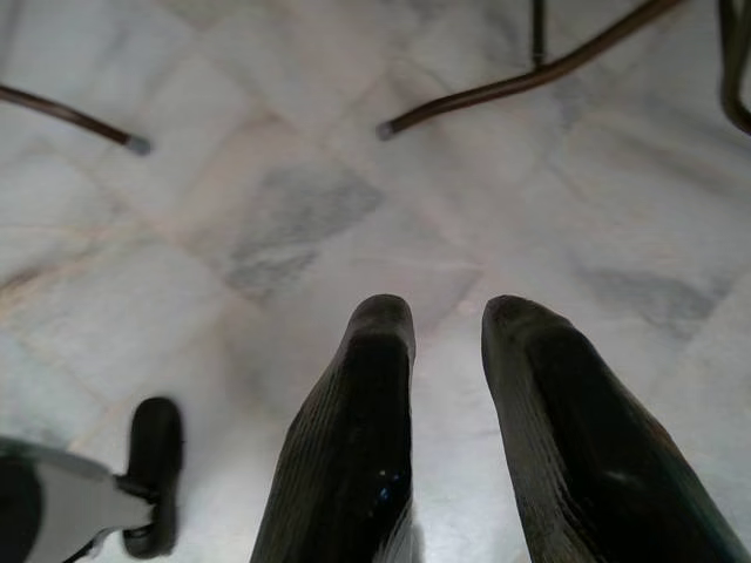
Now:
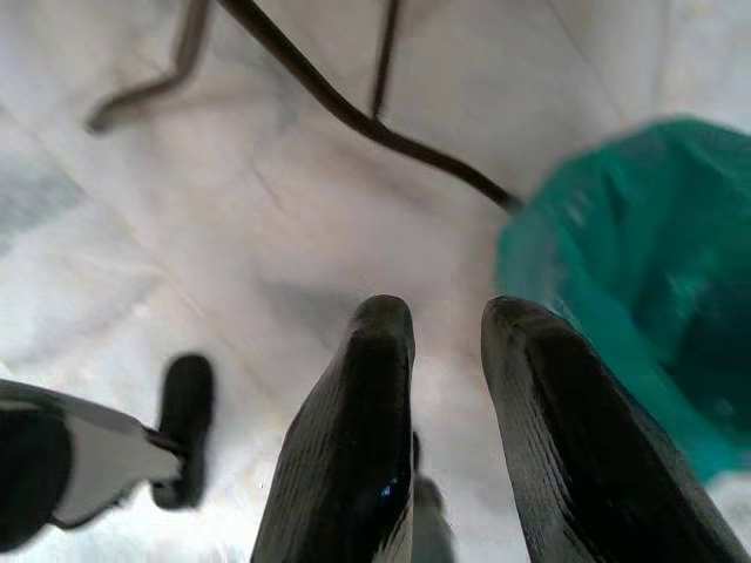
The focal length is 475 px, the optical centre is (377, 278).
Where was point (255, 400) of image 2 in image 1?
[113, 356]
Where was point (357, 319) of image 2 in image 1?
on the gripper
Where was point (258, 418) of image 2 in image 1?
[117, 372]
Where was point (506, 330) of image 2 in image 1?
on the gripper
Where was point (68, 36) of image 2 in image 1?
out of view
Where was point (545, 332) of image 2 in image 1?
on the gripper
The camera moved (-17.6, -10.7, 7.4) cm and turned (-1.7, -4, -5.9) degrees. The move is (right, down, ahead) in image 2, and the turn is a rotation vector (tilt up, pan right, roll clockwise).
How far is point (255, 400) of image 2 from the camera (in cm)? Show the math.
Same point in image 1: (113, 356)
Lens distortion: small
Corrected for the turn = (113, 356) rotated by (1.7, 4, 5.9) degrees = (150, 314)
Parallax in x = 150 − 255 = -105 px
Pixels from centre = 150 − 377 = -227 px
Depth = (focal length × move right − pixels from centre × move ahead) / parallax = (475 × (-17.6) − (-227) × 7.4) / (-105) = (-8360 − (-1679.8)) / (-105) = -6680.2 / (-105) = 63.6 cm
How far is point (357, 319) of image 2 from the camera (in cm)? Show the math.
Same point in image 1: it moves with the camera, so can't triangulate
Depth by eye ≈ 8.1 cm
